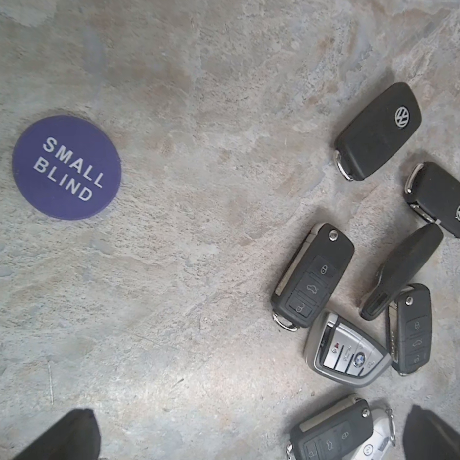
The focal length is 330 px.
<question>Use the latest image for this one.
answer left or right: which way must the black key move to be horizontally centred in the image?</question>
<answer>Left</answer>
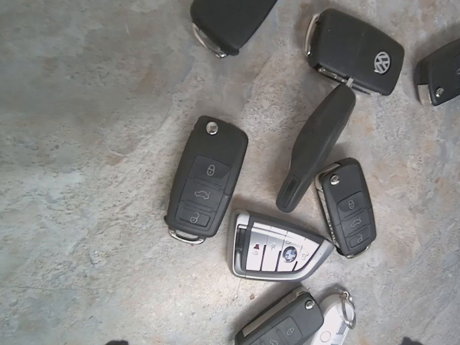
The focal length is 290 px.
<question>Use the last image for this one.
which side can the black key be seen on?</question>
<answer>Right</answer>
